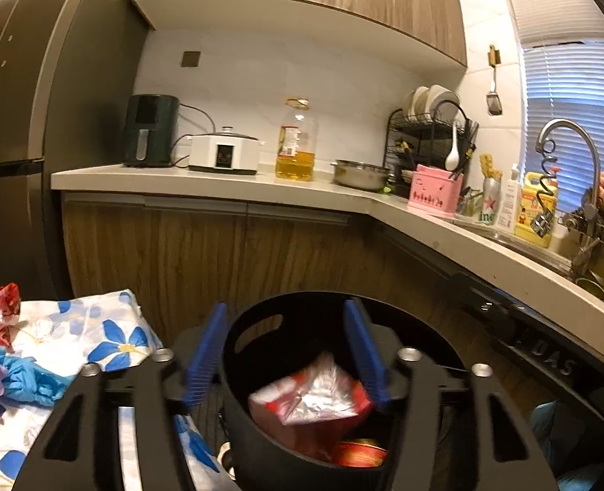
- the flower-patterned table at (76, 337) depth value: 22.1 centimetres
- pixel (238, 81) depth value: 101.4 centimetres
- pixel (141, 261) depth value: 64.9 centimetres
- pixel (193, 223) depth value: 65.2 centimetres
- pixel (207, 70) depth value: 96.2 centimetres
